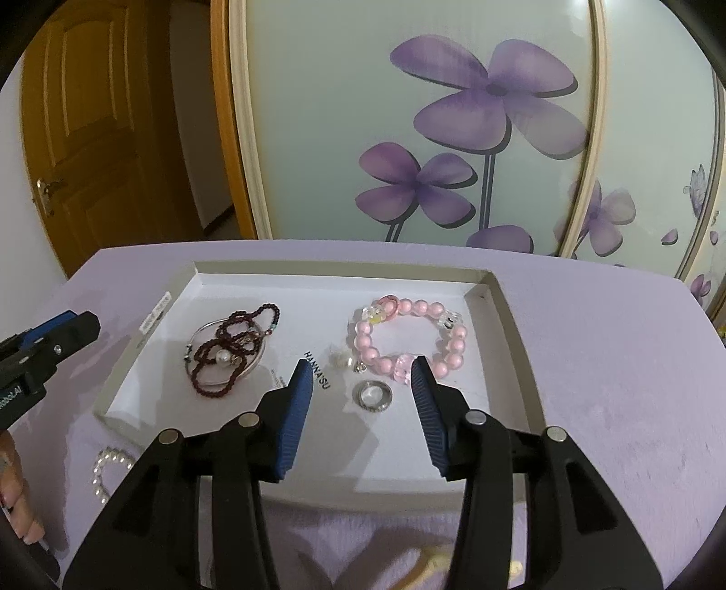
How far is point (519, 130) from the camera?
460 mm

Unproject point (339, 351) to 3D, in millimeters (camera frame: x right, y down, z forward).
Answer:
(-17, 41, 201)

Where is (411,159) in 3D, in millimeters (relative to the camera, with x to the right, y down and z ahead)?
(106, -292, 549)

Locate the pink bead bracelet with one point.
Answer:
[410,338]

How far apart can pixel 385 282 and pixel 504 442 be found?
0.629 feet

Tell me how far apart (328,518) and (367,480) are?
3.1 cm

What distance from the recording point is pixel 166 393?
16.5 cm

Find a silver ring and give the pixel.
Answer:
(372, 396)

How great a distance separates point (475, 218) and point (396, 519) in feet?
2.105

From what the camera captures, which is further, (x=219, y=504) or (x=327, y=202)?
(x=327, y=202)

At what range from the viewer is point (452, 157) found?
53.3 centimetres

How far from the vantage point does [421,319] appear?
0.223m

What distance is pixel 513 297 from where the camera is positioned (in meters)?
0.243

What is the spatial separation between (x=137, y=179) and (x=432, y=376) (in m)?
1.633

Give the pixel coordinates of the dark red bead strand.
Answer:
(231, 349)

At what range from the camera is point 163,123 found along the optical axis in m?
1.087

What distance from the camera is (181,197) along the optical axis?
143.1 cm

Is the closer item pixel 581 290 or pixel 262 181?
pixel 581 290

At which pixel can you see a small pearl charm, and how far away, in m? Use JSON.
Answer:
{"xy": [340, 358], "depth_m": 0.196}

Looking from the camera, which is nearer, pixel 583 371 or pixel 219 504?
pixel 219 504

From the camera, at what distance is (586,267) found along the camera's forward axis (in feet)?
0.928
